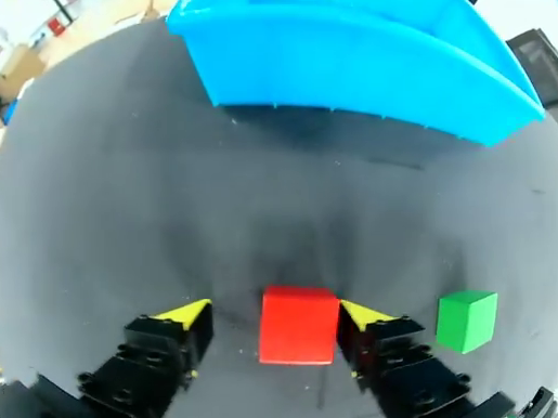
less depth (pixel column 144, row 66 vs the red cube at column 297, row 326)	the red cube at column 297, row 326
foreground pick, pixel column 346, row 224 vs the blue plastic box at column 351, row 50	the blue plastic box at column 351, row 50
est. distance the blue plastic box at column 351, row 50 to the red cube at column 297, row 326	4.6 inches
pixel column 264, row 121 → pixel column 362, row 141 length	2.3 inches
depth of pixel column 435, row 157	4.9 inches
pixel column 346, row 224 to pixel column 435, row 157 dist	3.3 inches
